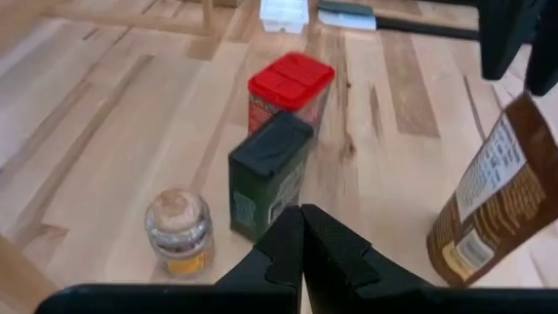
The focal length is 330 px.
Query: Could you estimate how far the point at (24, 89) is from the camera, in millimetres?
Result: Maybe 344 millimetres.
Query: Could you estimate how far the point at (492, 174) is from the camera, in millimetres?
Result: Maybe 200 millimetres.
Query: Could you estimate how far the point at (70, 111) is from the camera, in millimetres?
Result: Maybe 327 millimetres.
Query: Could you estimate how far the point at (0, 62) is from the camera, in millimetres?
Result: Maybe 373 millimetres.
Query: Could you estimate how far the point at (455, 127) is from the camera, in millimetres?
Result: Maybe 364 millimetres.
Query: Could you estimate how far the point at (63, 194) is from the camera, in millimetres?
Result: Maybe 260 millimetres.
